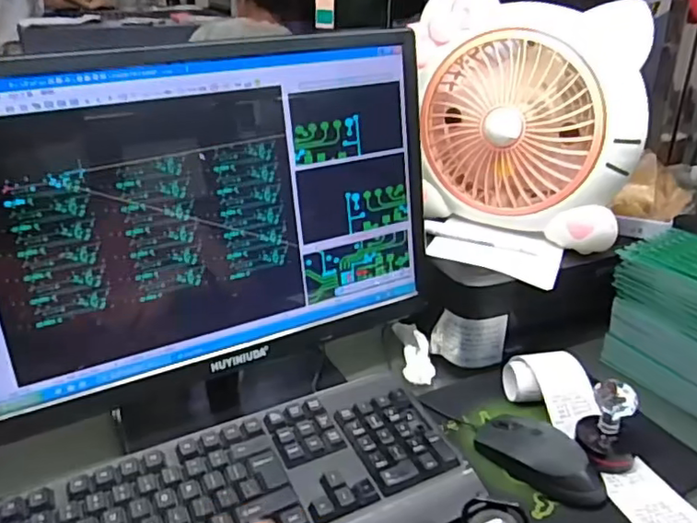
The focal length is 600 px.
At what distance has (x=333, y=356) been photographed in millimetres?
682

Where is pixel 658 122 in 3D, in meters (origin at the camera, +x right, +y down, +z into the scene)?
(0.476, -0.215, 0.911)

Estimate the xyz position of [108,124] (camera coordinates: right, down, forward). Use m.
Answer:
(-0.403, -0.230, 0.987)

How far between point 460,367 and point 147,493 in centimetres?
34.1

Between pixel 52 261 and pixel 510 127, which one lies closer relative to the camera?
pixel 52 261

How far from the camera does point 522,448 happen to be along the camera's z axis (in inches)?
20.71

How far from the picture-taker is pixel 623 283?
0.63 metres

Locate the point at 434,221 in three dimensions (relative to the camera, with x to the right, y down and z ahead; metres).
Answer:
(0.101, -0.048, 0.706)

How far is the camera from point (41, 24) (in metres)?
2.45

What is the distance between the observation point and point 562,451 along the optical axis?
1.695ft

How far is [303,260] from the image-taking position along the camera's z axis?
572 millimetres

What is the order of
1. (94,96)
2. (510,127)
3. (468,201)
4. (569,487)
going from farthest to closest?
1. (468,201)
2. (510,127)
3. (569,487)
4. (94,96)

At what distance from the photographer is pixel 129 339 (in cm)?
68.8

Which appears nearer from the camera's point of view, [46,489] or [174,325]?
[46,489]

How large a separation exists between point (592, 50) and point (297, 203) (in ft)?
1.06

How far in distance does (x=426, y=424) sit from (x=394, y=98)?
308mm

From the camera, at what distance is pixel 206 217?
51.6 cm

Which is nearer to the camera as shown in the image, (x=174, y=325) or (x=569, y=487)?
(x=569, y=487)

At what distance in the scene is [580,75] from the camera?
0.58 m

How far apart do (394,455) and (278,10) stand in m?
1.70

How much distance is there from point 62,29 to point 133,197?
7.876ft

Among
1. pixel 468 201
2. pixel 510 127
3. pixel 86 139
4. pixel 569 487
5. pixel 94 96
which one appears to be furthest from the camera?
pixel 86 139

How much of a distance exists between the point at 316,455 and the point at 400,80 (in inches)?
13.89
